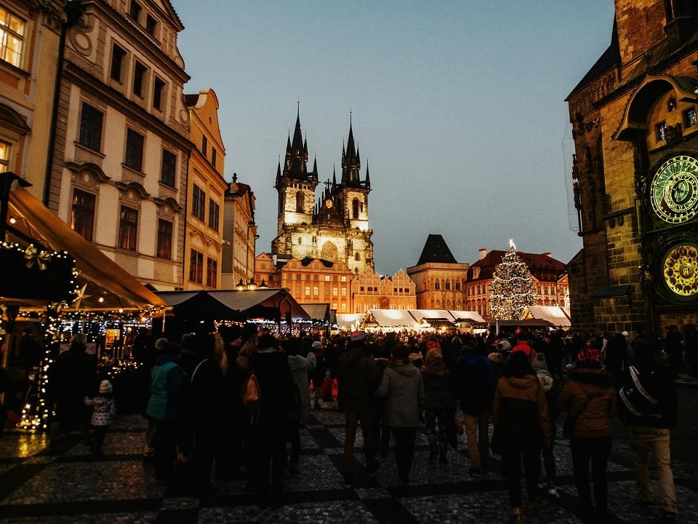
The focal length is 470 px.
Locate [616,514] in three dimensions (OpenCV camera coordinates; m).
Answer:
(2.84, 2.67, 4.99)

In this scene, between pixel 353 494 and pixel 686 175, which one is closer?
pixel 353 494

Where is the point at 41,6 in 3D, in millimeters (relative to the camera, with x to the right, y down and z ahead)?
(-9493, -7870, 14398)

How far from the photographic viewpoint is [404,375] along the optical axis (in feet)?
20.0

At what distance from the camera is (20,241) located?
915 cm

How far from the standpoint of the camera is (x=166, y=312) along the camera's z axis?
11.9 metres

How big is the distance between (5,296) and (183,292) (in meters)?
7.83

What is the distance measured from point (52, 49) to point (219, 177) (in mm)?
11954

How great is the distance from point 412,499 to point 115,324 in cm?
1281

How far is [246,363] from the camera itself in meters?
5.43

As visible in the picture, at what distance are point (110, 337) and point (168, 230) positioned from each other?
5165 mm

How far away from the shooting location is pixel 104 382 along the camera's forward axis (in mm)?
7408

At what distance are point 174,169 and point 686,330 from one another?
2069cm

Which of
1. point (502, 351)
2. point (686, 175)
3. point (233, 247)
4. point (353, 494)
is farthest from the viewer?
point (233, 247)

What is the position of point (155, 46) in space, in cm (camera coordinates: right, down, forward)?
(-796, -884, 1915)

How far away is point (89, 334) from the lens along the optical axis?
1438cm

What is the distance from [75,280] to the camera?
8988 mm

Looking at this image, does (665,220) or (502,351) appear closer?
(502,351)

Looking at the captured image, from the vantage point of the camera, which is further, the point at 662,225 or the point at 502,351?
the point at 662,225

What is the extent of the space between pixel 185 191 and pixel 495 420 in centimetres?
1900

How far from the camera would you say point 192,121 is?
75.6ft

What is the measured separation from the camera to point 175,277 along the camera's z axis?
20.0 m

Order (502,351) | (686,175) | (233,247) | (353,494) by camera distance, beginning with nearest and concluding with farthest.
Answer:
1. (353,494)
2. (502,351)
3. (686,175)
4. (233,247)
